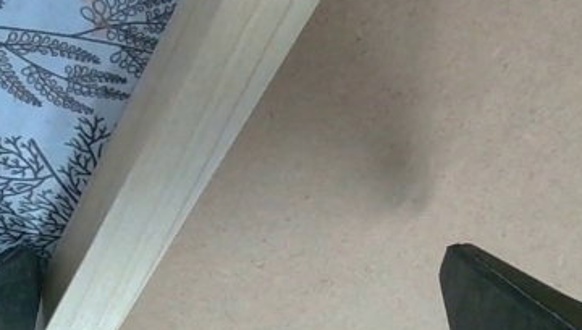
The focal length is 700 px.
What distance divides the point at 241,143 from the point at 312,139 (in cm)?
1.6

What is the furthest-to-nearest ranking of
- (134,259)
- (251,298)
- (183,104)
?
(251,298)
(134,259)
(183,104)

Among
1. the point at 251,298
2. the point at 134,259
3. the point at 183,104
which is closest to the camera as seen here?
the point at 183,104

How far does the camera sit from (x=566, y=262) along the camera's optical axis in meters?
0.209

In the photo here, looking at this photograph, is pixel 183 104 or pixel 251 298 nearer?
pixel 183 104

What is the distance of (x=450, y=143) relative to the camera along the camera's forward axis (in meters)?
0.164

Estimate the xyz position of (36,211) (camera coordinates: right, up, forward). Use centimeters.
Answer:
(-5.2, -0.9, 13.9)

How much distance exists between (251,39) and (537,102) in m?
0.079

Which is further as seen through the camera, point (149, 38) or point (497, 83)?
point (497, 83)

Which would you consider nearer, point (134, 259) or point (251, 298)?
point (134, 259)

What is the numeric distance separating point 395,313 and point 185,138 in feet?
0.338

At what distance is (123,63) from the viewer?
12.3 centimetres

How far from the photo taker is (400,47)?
0.142 m

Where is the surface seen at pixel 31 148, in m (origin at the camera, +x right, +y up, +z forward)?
(-0.049, 0.003, 0.129)

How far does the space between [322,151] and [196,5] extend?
51 millimetres

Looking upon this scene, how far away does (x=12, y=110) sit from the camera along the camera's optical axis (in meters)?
0.123

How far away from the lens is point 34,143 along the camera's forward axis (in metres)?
0.129

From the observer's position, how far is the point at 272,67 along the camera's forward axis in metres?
0.124

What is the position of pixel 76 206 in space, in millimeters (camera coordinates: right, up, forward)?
(-44, -8, 141)

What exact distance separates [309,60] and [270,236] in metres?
0.048

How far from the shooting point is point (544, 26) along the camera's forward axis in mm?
150

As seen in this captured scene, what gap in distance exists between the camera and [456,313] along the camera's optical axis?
5.61 inches

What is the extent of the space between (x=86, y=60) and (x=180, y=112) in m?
0.020
